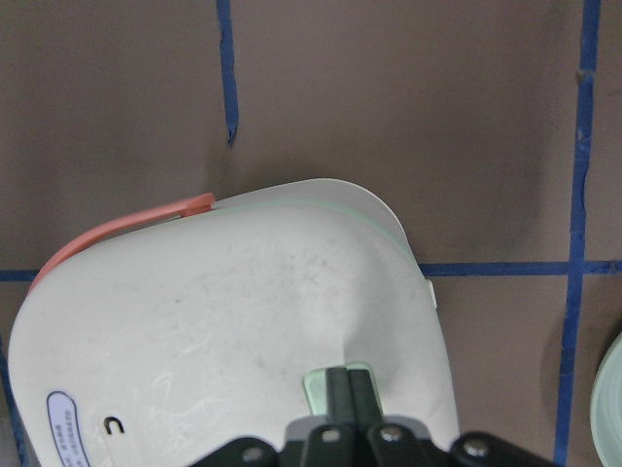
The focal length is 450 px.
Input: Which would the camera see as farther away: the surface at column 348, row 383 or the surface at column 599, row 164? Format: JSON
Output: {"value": "surface at column 599, row 164"}
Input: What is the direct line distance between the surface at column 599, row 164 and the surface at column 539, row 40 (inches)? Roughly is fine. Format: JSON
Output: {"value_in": 4}
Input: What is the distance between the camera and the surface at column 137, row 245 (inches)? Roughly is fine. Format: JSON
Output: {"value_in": 7}
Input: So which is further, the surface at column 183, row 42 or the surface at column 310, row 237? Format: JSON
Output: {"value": "surface at column 183, row 42"}
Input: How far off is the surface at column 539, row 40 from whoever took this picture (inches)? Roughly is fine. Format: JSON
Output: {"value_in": 12}
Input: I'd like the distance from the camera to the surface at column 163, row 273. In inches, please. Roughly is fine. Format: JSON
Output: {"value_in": 7}
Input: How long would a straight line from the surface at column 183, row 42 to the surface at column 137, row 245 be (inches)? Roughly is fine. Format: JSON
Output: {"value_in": 8}
